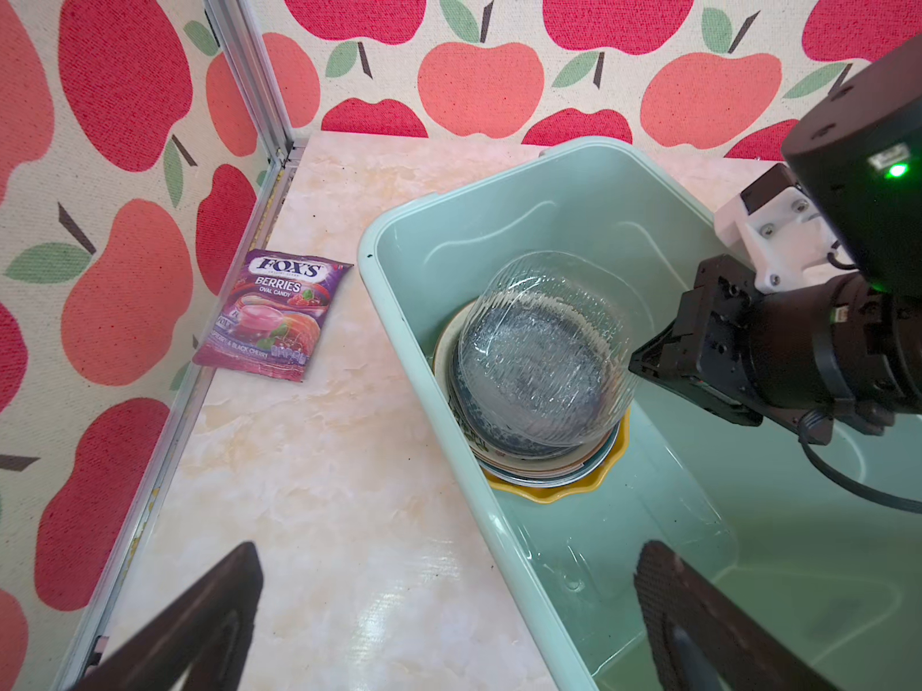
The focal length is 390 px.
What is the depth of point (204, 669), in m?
0.077
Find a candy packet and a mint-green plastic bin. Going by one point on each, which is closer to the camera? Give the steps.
Candy packet: pixel (265, 334), depth ≈ 42.1 cm
Mint-green plastic bin: pixel (876, 588), depth ≈ 22.8 cm
Compare the depths: 22.8 < 42.1
Closer: mint-green plastic bin
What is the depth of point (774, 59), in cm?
53.5
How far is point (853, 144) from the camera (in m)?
0.109
